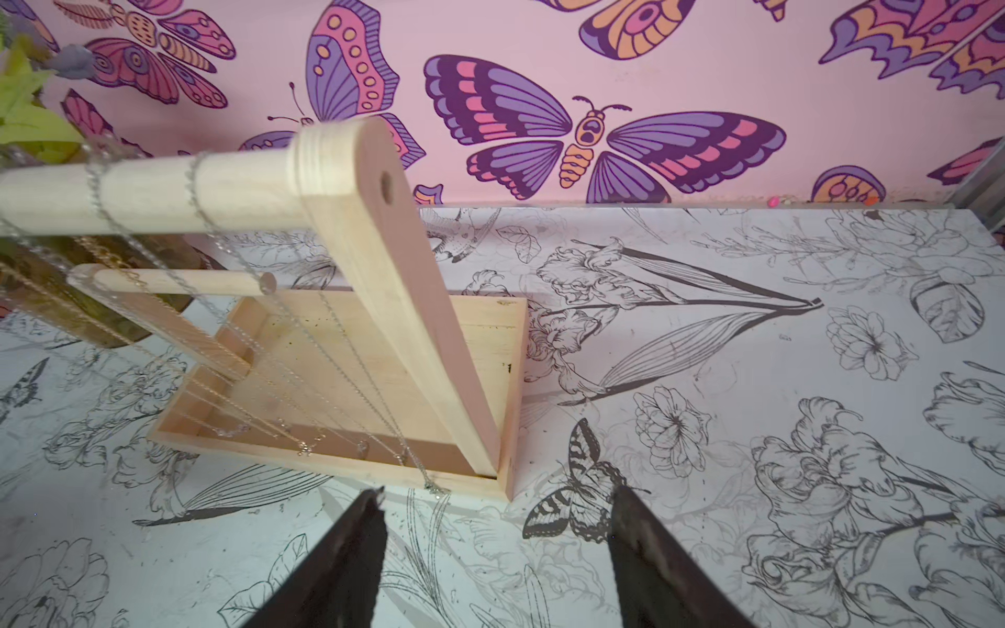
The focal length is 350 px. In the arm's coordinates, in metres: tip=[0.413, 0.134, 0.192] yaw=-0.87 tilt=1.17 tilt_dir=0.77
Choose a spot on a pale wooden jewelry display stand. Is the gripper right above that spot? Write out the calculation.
Pale wooden jewelry display stand: pixel (437, 345)
Where the gripper would land: (538, 579)
Gap right in the picture ≈ -0.019 m
Gap up in the picture ≈ 0.045 m
Picture right, in the arm's axes = (cos(yaw), sin(yaw)) = (cos(-0.87), sin(-0.87)) = (0.645, -0.764)
Picture up, in the arm's axes = (-sin(yaw), cos(yaw)) = (0.764, 0.645)
Move = gap right × picture right + gap up × picture up = -0.019 × (0.645, -0.764) + 0.045 × (0.764, 0.645) = (0.022, 0.044) m
New position = tip + move = (0.413, 0.134) + (0.022, 0.044) = (0.435, 0.178) m
Distance to move = √(0.022² + 0.044²) = 0.049 m
Lined up (within 0.02 m)? 0.049 ≥ 0.02, so no
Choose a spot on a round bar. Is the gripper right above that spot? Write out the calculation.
Round bar: pixel (249, 199)
Where the gripper would land: (538, 579)
Gap right in the picture ≈ -0.045 m
Gap up in the picture ≈ 0.044 m
Picture right, in the arm's axes = (cos(yaw), sin(yaw)) = (cos(-0.87), sin(-0.87)) = (0.645, -0.764)
Picture up, in the arm's axes = (-sin(yaw), cos(yaw)) = (0.764, 0.645)
Move = gap right × picture right + gap up × picture up = -0.045 × (0.645, -0.764) + 0.044 × (0.764, 0.645) = (0.005, 0.063) m
New position = tip + move = (0.413, 0.134) + (0.005, 0.063) = (0.418, 0.197) m
Distance to move = √(0.005² + 0.063²) = 0.063 m
Lined up (within 0.02 m)? 0.063 ≥ 0.02, so no
